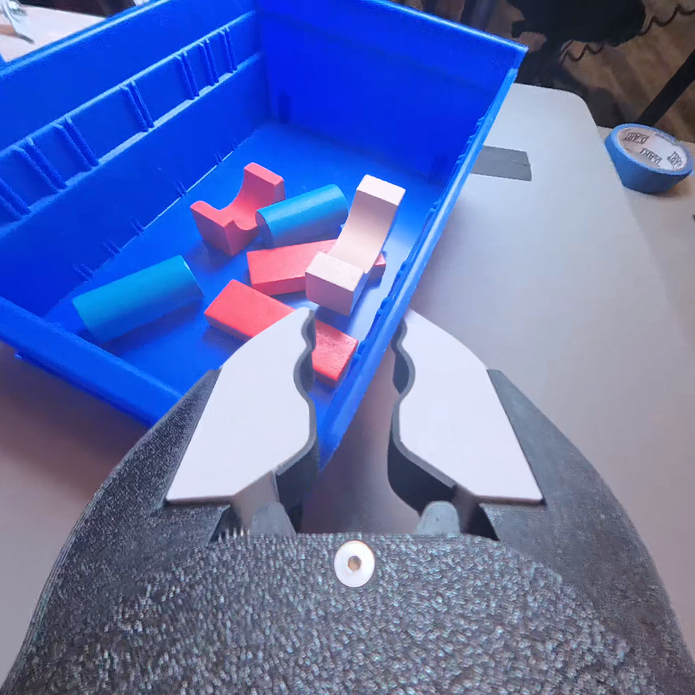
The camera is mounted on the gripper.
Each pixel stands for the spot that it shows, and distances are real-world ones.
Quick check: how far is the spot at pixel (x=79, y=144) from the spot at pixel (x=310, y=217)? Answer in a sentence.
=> Measured in 3D, the distance from the spot at pixel (x=79, y=144) to the spot at pixel (x=310, y=217) is 5.3in.
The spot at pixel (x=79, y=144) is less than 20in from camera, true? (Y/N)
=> Y
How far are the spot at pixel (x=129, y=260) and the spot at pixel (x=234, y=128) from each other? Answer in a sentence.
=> The actual distance between the spot at pixel (x=129, y=260) and the spot at pixel (x=234, y=128) is close to 5.7in.
